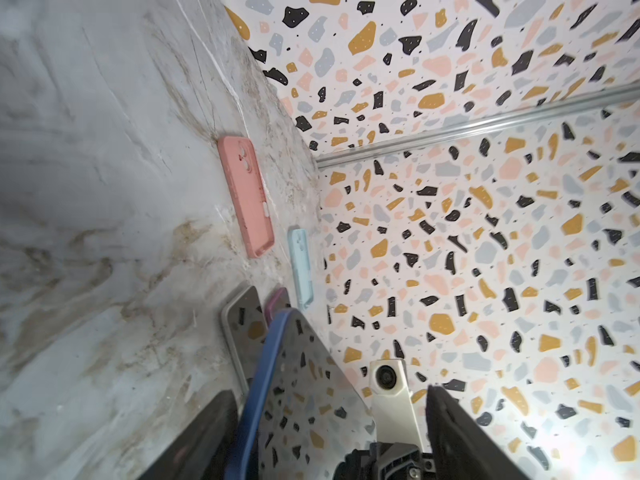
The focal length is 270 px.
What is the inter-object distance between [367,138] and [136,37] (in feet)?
2.019

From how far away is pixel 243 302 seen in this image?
1.057ft

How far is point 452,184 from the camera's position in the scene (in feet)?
2.475

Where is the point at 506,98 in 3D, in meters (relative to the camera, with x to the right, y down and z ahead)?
(0.466, -0.330, 0.665)

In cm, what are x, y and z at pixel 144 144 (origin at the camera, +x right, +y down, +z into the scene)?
(-14.5, -7.4, 23.6)

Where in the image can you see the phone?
[308,395]

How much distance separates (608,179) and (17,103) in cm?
103.8

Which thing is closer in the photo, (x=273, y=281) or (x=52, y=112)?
(x=52, y=112)

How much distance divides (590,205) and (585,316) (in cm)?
26.7

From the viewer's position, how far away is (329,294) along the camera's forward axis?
78.8 cm

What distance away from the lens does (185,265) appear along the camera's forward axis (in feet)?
0.851

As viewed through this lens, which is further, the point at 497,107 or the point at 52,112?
the point at 497,107

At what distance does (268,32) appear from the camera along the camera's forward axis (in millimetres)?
480

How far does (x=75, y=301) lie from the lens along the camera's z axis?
0.560 feet

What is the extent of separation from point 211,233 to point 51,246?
14.2cm

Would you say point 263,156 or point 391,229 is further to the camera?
point 391,229

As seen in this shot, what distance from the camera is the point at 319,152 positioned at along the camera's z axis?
2.703 feet

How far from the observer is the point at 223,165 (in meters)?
0.339
